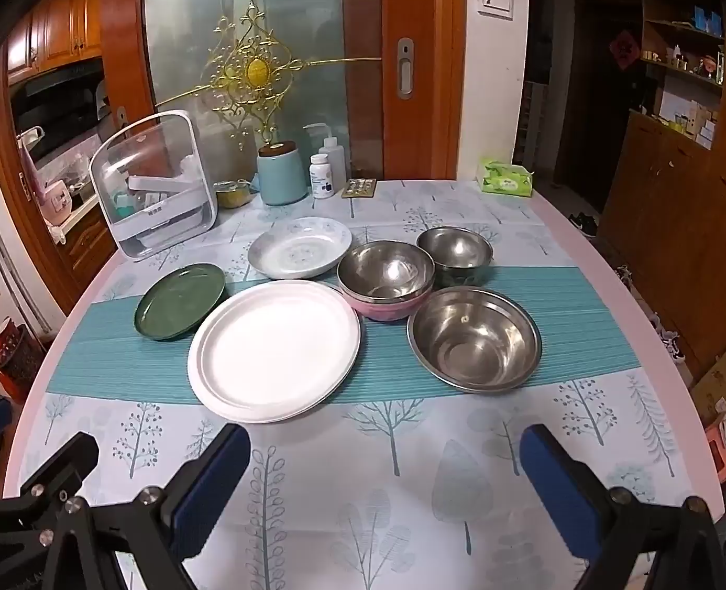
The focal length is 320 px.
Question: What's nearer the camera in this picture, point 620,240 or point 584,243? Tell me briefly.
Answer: Should be point 584,243.

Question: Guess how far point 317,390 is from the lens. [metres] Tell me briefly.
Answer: It's 0.330 meters away.

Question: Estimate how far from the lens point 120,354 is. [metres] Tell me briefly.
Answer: I'd estimate 0.401 meters.

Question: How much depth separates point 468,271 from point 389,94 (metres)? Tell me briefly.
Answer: Something like 0.258 meters.

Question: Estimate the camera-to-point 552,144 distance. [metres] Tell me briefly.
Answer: Maybe 2.580 meters.

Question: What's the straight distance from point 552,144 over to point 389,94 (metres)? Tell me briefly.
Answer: Approximately 2.848 meters.

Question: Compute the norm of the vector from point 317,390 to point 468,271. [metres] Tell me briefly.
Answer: About 0.244 meters.

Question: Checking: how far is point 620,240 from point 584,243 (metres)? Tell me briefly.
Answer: Approximately 1.620 meters.

